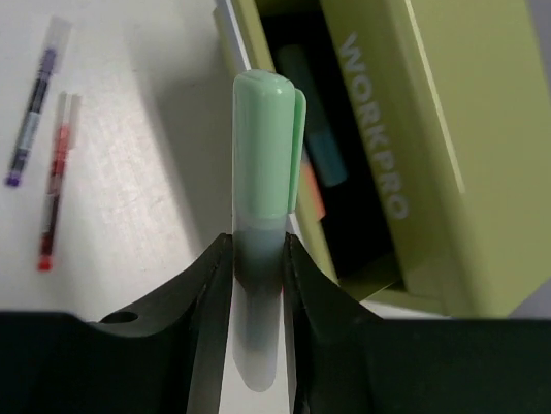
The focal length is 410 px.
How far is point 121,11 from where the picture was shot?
0.352 metres

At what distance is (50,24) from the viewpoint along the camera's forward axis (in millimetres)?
323

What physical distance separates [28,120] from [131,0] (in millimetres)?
142

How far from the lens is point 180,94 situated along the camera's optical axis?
1.228ft

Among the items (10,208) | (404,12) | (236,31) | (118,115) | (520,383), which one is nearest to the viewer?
(520,383)

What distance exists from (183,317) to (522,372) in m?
0.058

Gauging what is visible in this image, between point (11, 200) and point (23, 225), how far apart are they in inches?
0.80

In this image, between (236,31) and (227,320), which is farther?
(236,31)

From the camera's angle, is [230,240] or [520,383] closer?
[520,383]

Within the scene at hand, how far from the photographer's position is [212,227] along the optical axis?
38.3 centimetres

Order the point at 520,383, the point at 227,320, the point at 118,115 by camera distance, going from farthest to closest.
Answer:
the point at 118,115 > the point at 227,320 > the point at 520,383

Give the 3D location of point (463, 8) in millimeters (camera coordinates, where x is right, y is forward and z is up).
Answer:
(121, 255, 127)

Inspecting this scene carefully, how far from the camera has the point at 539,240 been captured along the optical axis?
0.921 ft

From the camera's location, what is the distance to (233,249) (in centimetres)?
13.8

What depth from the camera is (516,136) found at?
275 mm

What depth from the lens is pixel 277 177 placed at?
0.120 meters

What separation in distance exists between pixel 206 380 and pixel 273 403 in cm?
34.5

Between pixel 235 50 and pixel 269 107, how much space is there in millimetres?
170

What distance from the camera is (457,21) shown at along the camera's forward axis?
9.87 inches

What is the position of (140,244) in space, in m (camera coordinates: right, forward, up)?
(-0.116, 0.350, -0.032)

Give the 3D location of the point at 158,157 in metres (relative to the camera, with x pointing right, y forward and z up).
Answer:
(-0.105, 0.361, 0.045)

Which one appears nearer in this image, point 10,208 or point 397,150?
point 397,150

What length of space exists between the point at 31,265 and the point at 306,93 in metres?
0.254
